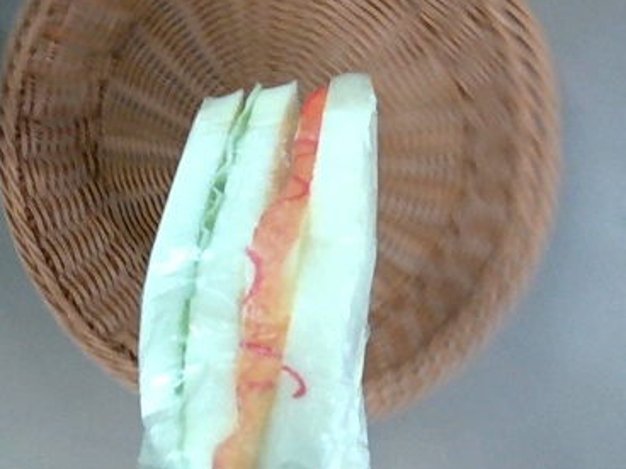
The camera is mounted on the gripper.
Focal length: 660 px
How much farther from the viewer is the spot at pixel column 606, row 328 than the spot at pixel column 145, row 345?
About 0.218 meters

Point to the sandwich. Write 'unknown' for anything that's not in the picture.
column 262, row 337

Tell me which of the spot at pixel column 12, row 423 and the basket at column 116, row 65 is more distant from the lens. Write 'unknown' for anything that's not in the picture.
The spot at pixel column 12, row 423

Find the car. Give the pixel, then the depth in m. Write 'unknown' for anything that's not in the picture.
unknown

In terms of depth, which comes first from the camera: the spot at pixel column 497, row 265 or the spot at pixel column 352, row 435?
The spot at pixel column 352, row 435

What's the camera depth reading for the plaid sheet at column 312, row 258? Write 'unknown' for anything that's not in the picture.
unknown

